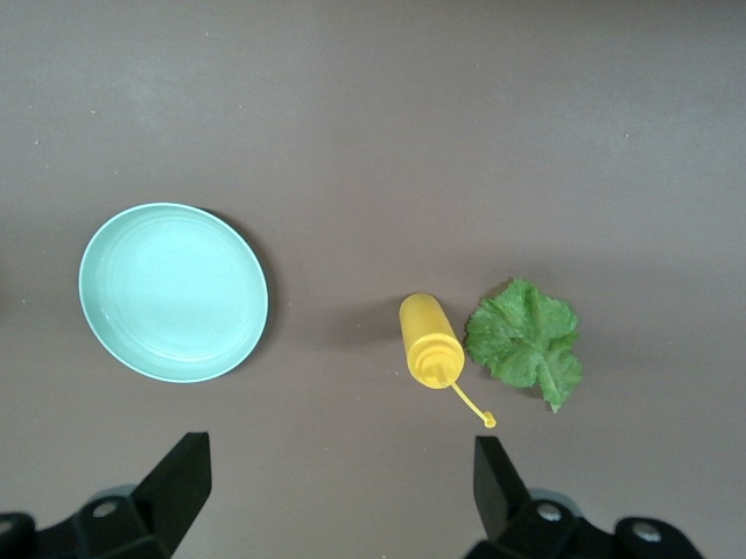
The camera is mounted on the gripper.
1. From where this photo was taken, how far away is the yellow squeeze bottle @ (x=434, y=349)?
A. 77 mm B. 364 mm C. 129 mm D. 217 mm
B
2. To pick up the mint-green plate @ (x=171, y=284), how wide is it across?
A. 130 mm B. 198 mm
B
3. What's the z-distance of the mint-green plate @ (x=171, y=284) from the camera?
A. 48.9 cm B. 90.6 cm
A
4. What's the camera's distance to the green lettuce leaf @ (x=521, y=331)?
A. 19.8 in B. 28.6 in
A
